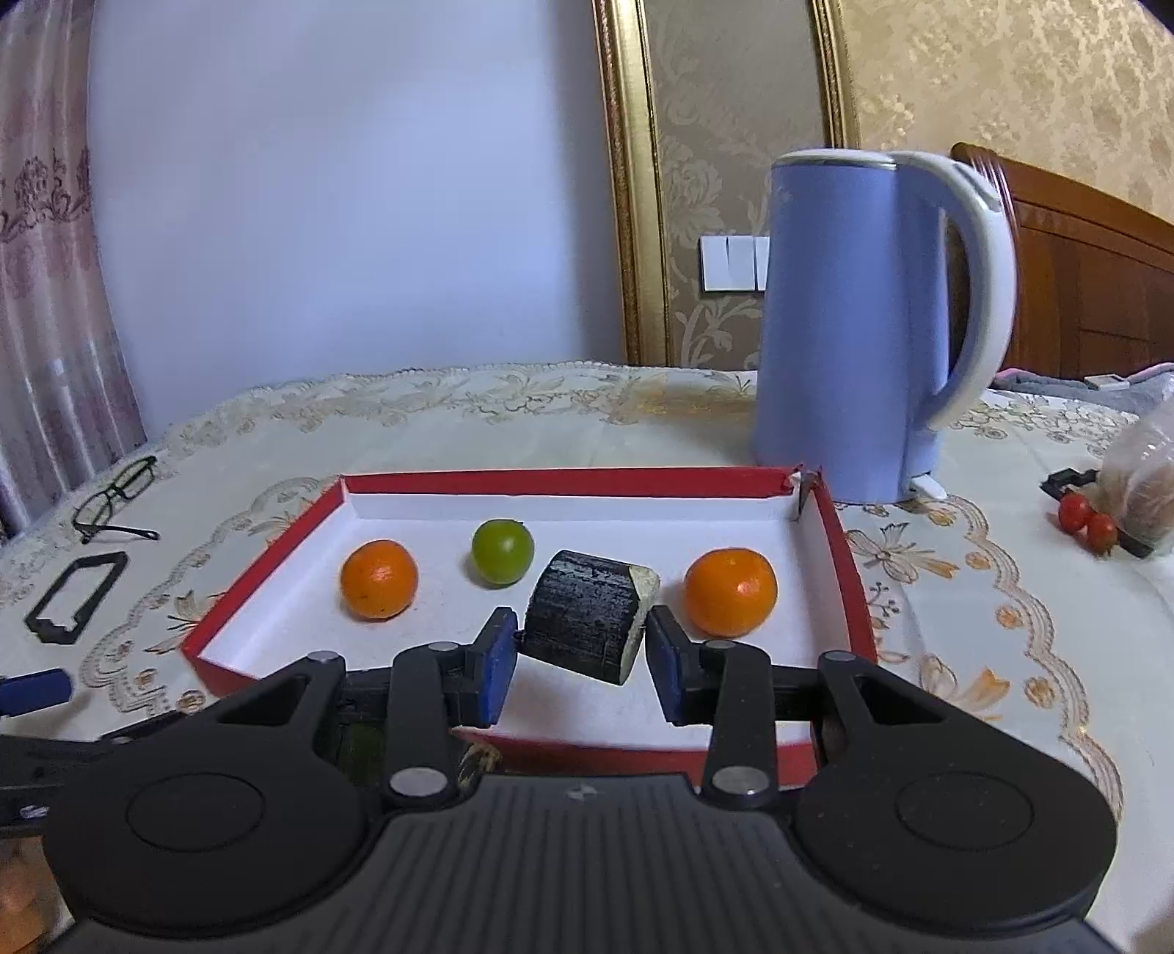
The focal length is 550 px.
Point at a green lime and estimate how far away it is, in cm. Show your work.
Position in the image: (503, 552)
Opposite edges: (502, 519), (502, 588)
Apparent span = 588 - 519 = 69 px
Physical span: about 3.7 cm
Distance from the camera = focal length * physical span / apparent span = 550 * 3.7 / 69 = 29.5 cm
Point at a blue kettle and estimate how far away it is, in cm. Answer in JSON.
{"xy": [866, 331], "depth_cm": 29.1}
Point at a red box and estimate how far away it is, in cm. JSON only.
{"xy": [844, 558], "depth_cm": 23.9}
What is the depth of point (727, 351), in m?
0.865
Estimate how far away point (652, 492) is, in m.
0.332
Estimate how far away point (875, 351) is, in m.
0.294
